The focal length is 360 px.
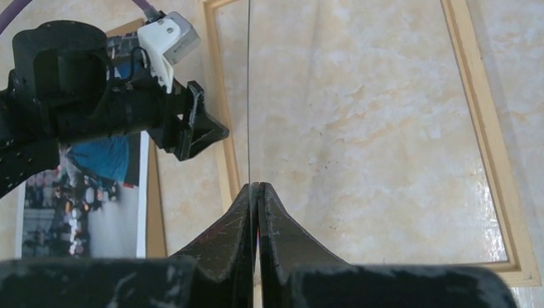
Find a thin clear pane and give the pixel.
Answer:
(250,62)

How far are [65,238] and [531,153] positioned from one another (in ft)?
2.232

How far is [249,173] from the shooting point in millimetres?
492

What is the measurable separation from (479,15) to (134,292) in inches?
18.81

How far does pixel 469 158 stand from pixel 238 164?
28.6 centimetres

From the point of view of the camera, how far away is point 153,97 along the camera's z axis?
1.259 ft

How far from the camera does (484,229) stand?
391 millimetres

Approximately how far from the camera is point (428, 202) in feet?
1.352

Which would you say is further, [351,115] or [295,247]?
[351,115]

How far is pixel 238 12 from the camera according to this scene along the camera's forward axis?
51.4cm

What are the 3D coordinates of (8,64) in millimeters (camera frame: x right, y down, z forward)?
(-526, -179, 693)

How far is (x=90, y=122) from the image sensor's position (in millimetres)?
343

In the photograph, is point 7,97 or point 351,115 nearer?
point 7,97

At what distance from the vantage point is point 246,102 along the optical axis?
1.644 ft

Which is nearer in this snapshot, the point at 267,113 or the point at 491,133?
the point at 491,133

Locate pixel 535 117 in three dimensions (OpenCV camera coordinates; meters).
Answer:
(0.280, -0.038, 0.378)

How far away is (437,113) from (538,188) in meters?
0.126

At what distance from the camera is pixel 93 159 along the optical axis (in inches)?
23.36
